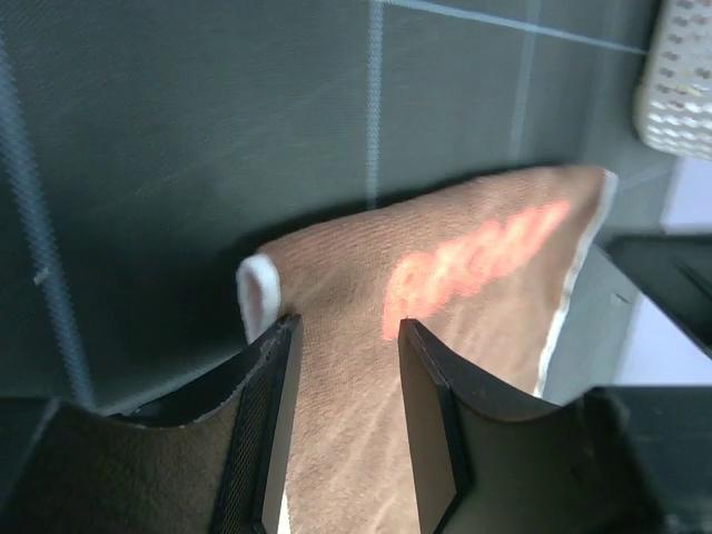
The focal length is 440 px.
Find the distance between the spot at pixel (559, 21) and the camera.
From the lens, the spot at pixel (559, 21) is about 22.8 centimeters away.
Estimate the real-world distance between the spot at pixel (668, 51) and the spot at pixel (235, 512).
As the crow flies, the spot at pixel (668, 51) to the spot at pixel (235, 512) is 40.6 centimeters.
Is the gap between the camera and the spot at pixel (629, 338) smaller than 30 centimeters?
No.
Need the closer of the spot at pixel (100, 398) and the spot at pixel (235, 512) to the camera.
When the spot at pixel (100, 398) and the spot at pixel (235, 512) are compared by distance to the camera, the closer is the spot at pixel (235, 512).
